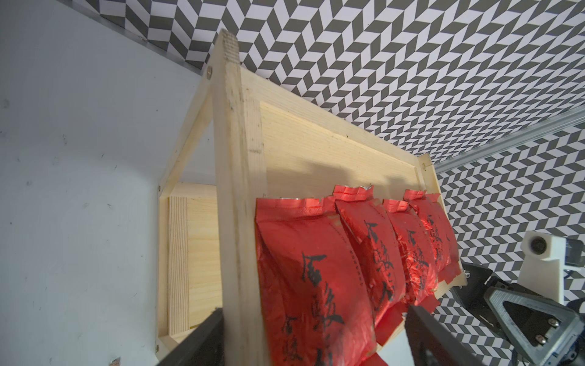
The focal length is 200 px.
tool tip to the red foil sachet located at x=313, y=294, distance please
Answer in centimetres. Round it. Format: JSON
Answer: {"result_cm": 2}
